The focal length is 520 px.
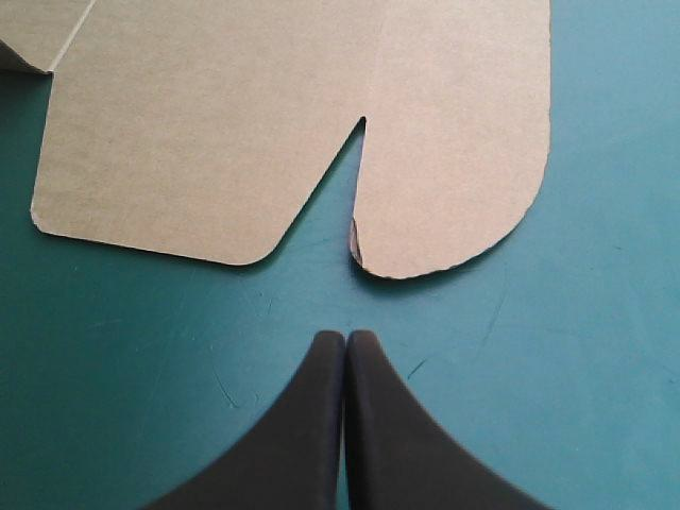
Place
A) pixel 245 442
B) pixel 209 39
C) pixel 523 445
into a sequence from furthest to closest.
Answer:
pixel 209 39 > pixel 523 445 > pixel 245 442

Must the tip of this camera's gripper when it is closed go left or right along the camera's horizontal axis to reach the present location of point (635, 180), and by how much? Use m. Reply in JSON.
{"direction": "right", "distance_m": 0.146}

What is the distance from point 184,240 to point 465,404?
0.144 metres

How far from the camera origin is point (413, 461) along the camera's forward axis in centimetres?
7.0

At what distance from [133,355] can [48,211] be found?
85 mm

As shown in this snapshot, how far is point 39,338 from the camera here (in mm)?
228

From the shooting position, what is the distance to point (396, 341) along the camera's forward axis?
0.226 metres

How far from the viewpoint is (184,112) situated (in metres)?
0.279

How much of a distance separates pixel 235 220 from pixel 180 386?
0.255 ft

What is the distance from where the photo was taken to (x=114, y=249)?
0.246m

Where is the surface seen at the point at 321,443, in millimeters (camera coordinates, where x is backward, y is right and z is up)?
(-75, -2, -30)

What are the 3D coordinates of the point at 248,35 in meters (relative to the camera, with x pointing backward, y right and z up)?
(-0.304, -0.052, 0.112)

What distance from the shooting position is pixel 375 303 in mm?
232

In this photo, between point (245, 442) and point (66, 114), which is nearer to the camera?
point (245, 442)

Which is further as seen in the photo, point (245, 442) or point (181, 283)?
point (181, 283)

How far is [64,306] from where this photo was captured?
0.234 m

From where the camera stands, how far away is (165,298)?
23.6cm

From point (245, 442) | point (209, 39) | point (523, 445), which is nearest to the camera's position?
point (245, 442)

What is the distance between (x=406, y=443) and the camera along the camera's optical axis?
0.246 ft

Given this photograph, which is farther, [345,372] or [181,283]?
[181,283]

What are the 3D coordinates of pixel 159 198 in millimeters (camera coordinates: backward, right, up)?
(-255, -87, 16)

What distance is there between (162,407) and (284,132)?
0.144 m

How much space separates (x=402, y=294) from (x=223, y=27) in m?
0.191

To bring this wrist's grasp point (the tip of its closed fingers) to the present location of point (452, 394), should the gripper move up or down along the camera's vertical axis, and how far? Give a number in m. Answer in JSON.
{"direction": "down", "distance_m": 0.036}

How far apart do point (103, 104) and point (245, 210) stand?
103mm

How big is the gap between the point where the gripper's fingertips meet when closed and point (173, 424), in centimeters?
12.2

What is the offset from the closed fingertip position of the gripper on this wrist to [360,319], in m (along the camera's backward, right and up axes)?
(-0.107, 0.008, -0.007)
